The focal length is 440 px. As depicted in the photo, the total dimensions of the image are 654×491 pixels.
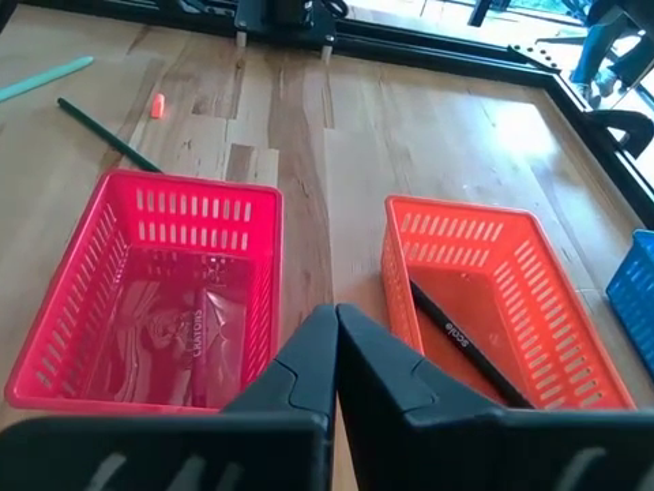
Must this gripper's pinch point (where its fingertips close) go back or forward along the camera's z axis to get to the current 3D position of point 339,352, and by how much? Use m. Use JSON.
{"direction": "back", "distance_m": 0.025}

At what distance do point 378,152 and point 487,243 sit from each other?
15.5cm

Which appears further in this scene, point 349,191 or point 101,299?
point 349,191

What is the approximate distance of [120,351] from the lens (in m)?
0.248

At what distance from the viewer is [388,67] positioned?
57.5 centimetres

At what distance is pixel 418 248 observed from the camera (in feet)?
1.097

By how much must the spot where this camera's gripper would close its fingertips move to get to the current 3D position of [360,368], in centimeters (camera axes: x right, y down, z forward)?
(0.2, 0.3, -3.2)

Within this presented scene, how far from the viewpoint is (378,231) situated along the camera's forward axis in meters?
0.366

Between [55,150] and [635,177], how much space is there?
1.838 feet

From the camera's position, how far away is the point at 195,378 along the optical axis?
0.812 feet

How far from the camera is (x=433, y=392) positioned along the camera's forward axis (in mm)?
65

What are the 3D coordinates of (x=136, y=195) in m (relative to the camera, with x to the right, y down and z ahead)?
(-0.122, -0.032, 0.275)

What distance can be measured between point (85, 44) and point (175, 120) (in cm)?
17.3

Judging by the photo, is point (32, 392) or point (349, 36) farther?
point (349, 36)

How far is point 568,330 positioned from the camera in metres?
0.278

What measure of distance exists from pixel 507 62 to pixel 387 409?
668mm

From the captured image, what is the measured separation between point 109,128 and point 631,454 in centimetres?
42.7

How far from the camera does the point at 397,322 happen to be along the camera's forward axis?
279mm

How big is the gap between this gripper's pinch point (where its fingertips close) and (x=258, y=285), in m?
0.189

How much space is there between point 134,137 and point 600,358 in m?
0.383

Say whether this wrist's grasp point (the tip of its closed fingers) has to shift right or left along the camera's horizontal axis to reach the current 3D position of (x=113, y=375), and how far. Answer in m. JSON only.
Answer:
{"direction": "left", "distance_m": 0.123}

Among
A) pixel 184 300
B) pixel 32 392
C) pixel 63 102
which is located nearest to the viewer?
pixel 32 392

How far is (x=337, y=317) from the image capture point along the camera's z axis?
0.095 meters

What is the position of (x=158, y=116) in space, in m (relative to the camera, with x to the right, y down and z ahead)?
(-0.159, -0.122, 0.406)

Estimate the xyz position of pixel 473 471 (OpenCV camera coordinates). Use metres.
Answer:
(0.013, 0.020, 0.040)

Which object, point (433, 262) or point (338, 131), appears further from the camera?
point (338, 131)

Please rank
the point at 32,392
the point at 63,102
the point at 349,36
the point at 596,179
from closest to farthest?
the point at 32,392 < the point at 63,102 < the point at 596,179 < the point at 349,36
